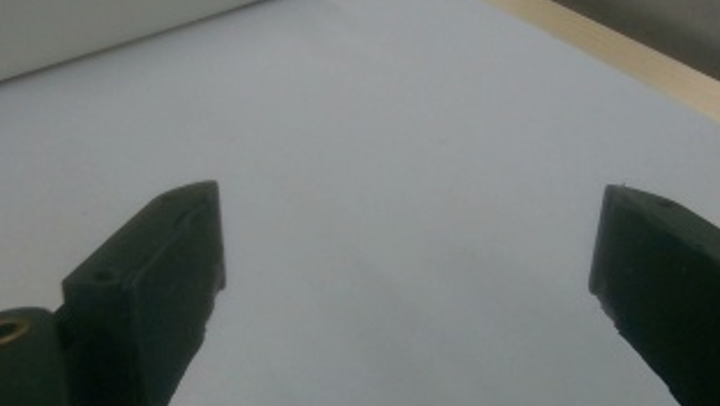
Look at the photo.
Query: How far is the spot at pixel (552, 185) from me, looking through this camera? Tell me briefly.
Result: It's about 28.4 cm away.
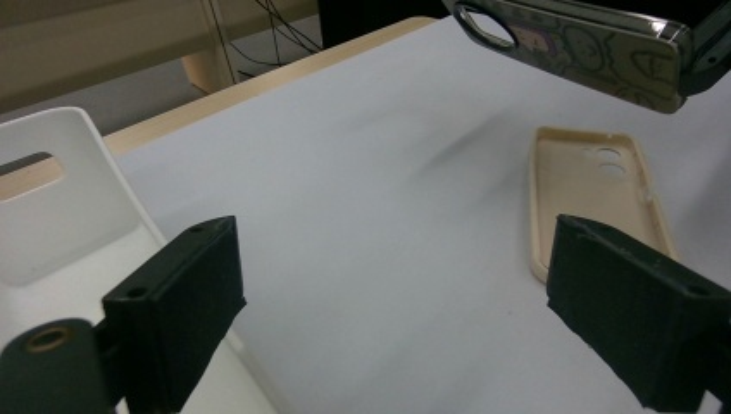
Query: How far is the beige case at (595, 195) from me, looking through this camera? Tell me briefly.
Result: It's about 28.1 cm away.
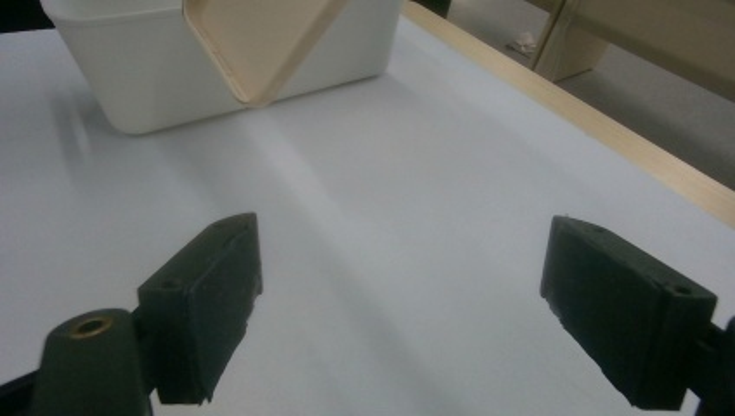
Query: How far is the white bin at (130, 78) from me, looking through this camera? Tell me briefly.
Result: It's about 26.0 cm away.
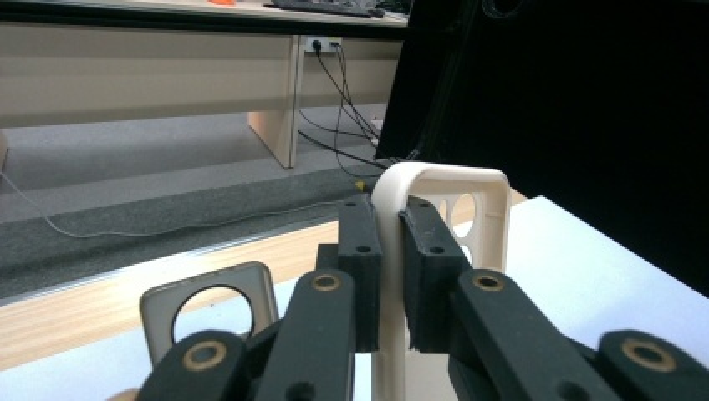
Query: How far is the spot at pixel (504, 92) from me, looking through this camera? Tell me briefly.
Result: It's about 127.2 cm away.
